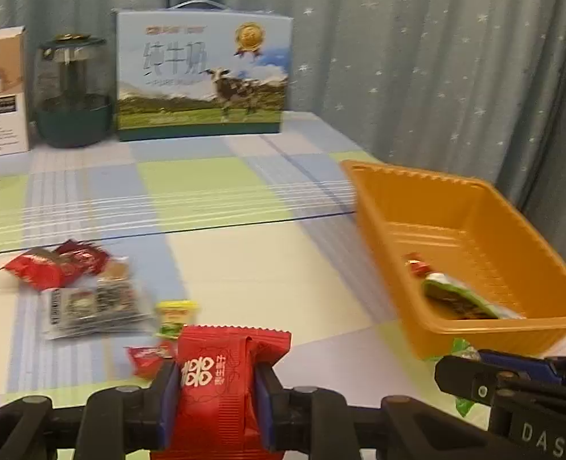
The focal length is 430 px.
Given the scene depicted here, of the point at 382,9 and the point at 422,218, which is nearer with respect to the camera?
the point at 422,218

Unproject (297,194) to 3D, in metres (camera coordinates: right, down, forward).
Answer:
(0.018, -0.045, 0.535)

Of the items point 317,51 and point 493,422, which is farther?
point 317,51

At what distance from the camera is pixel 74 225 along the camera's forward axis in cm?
39.8

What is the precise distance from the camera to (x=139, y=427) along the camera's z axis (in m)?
0.085

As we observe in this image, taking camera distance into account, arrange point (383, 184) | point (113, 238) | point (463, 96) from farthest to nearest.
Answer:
point (463, 96) → point (383, 184) → point (113, 238)

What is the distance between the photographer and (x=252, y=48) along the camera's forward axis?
2.051ft

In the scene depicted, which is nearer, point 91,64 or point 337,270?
point 337,270

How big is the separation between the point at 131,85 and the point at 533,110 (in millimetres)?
1258

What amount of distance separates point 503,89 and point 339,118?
21.20 inches

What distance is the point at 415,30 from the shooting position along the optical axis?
39.12 inches

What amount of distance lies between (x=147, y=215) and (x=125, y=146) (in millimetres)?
210

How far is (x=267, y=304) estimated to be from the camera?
14.01 inches

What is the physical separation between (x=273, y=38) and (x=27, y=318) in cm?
54.1

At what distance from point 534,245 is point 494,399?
13.25 inches

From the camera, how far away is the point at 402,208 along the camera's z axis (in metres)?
0.506

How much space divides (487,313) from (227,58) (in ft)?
1.652

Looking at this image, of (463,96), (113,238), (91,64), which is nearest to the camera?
(113,238)

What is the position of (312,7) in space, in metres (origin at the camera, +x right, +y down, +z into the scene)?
(0.076, -0.472, 0.816)

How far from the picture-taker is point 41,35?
2.229 feet

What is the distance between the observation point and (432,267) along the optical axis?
16.93 inches

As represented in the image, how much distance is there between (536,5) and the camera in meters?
0.934

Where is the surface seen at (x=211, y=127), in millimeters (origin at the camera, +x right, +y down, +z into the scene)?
(-110, -165, 662)
